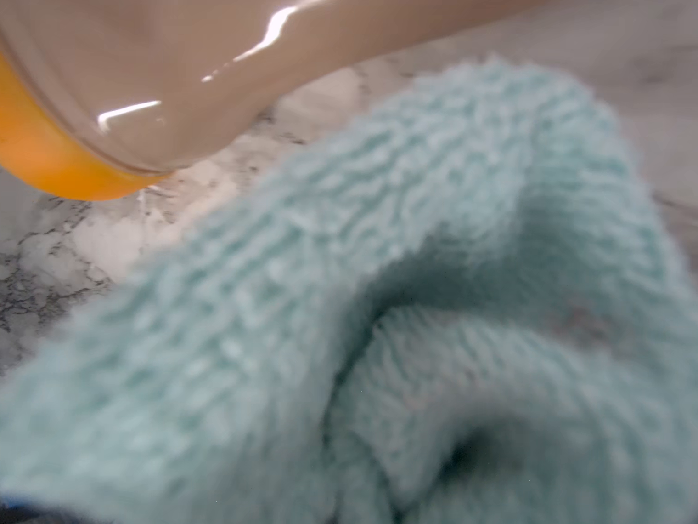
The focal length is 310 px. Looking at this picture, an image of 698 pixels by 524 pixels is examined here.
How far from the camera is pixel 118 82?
99 mm

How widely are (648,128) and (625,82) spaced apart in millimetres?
15

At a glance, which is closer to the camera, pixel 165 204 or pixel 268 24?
pixel 268 24

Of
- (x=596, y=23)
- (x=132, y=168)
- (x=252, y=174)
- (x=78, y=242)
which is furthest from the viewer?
(x=78, y=242)

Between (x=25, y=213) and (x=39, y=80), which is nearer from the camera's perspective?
(x=39, y=80)

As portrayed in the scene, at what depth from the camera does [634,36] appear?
8.9 cm

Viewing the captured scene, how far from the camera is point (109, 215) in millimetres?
170

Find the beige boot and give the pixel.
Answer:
(167,60)

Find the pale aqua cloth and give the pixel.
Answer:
(405, 299)

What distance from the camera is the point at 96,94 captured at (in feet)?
0.33

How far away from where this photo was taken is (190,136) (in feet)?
0.37

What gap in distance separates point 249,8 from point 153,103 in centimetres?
4.1

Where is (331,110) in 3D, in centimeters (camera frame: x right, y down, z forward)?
(-0.6, -5.6, 12.4)

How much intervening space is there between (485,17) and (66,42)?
0.417 ft

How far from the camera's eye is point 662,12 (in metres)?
0.09

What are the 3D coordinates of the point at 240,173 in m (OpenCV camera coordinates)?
(-0.047, -0.036, 0.141)

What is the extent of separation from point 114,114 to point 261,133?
0.05 meters

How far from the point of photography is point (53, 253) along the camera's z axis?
0.19 m

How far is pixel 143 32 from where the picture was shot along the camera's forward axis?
0.10m
